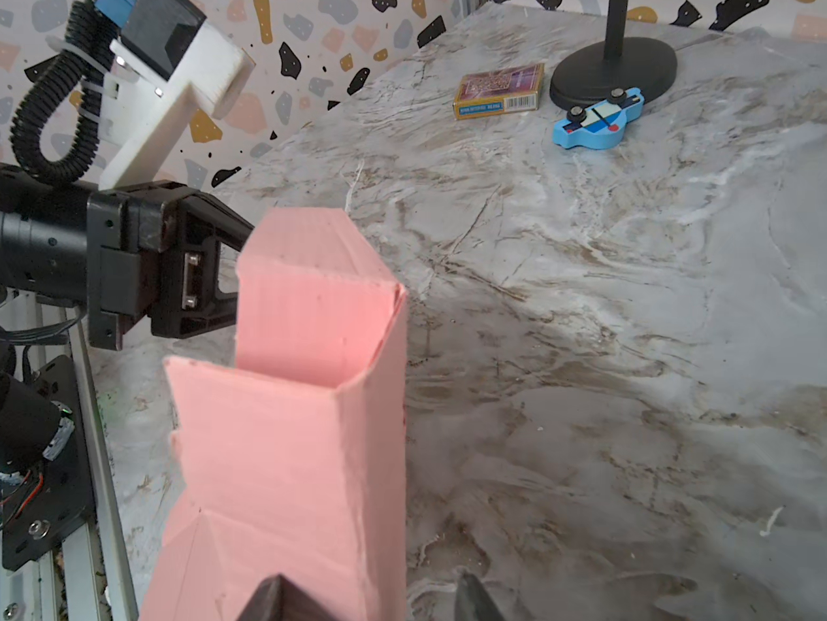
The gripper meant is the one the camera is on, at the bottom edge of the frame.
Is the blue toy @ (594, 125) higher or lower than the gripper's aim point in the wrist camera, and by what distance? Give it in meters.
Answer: up 0.077
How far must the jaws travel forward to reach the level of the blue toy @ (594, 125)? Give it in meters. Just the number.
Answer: 0.373
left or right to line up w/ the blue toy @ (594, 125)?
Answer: right
